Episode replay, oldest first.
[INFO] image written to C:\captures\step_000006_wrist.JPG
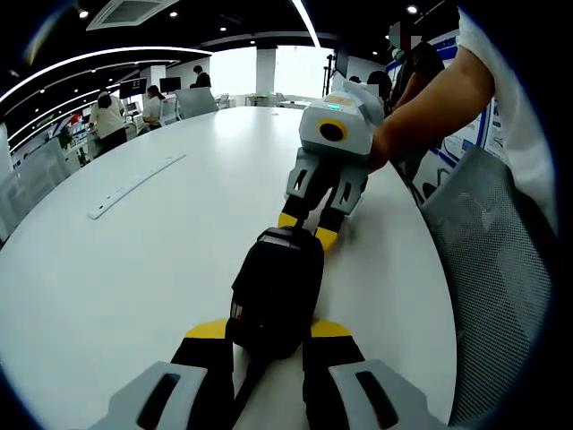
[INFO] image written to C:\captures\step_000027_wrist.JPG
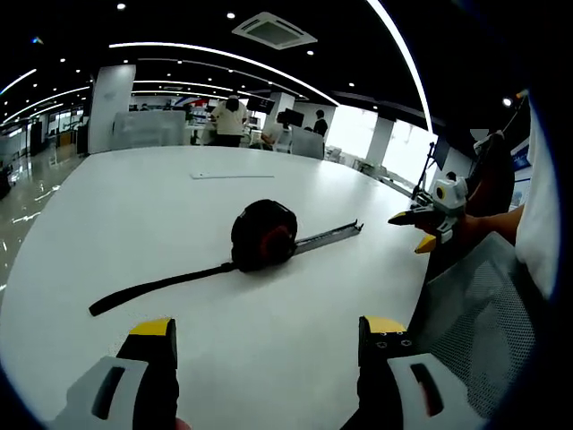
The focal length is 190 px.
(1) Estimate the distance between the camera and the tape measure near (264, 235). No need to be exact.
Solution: Around 0.21 meters
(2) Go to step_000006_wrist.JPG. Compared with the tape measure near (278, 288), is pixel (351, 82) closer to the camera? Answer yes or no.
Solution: No
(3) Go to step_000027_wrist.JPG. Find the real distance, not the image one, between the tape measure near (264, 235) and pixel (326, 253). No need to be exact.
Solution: Around 0.15 meters
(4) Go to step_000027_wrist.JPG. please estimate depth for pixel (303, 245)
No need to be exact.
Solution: Around 0.31 meters
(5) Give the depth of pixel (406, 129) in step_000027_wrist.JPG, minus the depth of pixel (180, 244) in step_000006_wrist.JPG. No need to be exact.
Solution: 3.98 meters
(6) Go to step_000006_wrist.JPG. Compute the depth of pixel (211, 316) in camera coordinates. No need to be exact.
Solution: Around 0.15 meters
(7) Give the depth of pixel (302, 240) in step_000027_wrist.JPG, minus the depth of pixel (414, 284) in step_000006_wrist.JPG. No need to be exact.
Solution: 0.15 meters
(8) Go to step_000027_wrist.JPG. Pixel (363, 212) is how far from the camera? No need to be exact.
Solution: Around 0.58 meters
